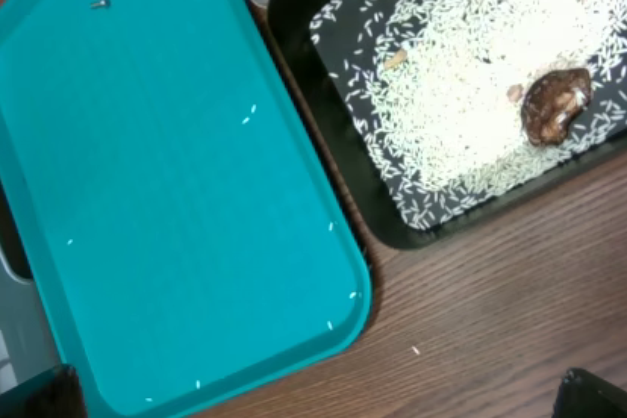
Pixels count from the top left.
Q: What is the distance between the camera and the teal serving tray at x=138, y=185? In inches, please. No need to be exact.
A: 16 inches
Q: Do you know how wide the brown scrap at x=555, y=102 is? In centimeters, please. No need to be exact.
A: 3 centimeters
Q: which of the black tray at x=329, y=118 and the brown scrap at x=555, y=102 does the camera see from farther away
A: The black tray
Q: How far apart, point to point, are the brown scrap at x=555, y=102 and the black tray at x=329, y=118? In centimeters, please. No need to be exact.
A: 14 centimeters
